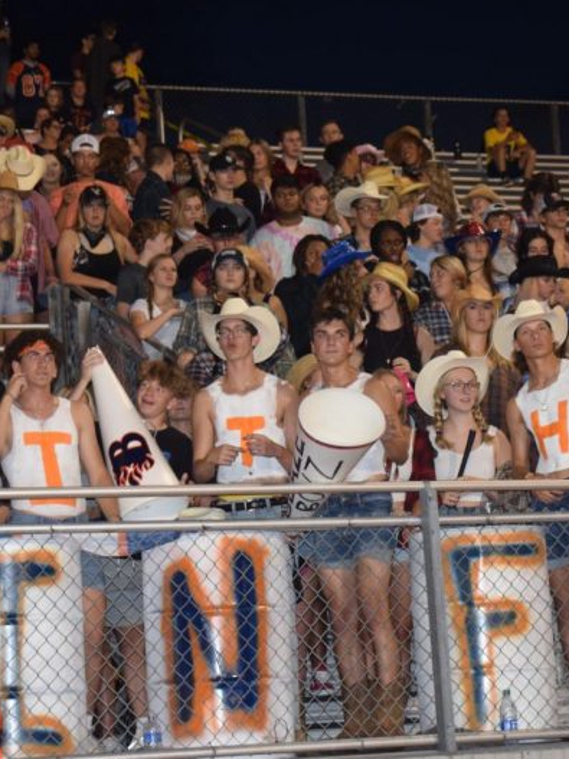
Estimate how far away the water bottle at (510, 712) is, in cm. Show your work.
Edge pixels: (508, 688), (508, 732)
True size ≈ 17.8 cm
Apparent size = 732 - 688 = 44 px
Focal length ≈ 3390 px
Distance from the camera = focal length · true size / apparent size = 3390 · 17.8 / 44 = 1371.4 cm
